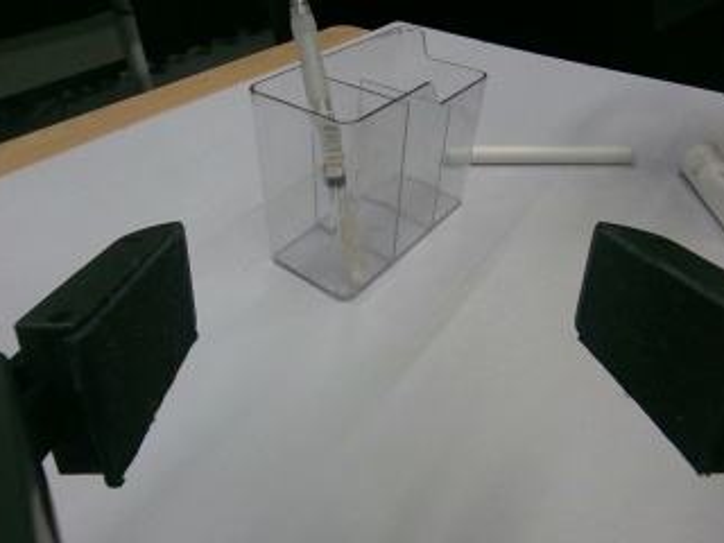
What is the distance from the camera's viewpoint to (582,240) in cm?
30.7

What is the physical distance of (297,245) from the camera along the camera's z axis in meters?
0.262

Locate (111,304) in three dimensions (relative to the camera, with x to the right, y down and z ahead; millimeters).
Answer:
(-37, 5, 71)

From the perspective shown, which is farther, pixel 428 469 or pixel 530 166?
pixel 530 166

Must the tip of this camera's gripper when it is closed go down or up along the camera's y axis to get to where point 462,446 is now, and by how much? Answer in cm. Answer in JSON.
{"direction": "down", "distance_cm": 7.0}

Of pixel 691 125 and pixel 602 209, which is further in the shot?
pixel 691 125

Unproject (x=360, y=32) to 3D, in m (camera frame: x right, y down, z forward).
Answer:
(-0.002, -0.325, 0.668)

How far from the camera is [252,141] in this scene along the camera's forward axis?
39.4 centimetres

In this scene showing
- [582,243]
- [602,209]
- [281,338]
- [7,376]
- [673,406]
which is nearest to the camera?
[7,376]

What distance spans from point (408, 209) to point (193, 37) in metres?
2.575

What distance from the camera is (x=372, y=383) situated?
22.6cm

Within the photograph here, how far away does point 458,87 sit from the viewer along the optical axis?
0.291 m

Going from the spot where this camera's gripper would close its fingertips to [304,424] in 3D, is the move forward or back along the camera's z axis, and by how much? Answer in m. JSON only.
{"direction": "forward", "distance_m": 0.098}

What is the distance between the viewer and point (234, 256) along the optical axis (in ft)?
0.951

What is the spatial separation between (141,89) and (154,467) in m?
1.817

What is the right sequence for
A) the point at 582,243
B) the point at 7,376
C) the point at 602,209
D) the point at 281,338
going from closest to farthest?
the point at 7,376, the point at 281,338, the point at 582,243, the point at 602,209

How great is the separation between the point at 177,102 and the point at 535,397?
0.443 m

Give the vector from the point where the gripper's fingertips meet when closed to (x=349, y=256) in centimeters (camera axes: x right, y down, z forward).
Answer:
(-1.4, -0.9, 13.4)

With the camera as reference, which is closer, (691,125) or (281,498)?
(281,498)

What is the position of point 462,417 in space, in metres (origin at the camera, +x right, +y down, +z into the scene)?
(0.043, 0.063, 0.213)

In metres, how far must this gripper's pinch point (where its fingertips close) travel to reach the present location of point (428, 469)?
0.115

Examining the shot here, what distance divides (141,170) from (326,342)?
0.216 m

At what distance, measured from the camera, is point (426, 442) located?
204mm

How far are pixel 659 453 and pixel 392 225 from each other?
0.515ft

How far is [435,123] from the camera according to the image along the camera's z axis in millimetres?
250

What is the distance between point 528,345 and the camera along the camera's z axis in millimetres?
244

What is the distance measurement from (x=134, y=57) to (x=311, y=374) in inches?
70.16
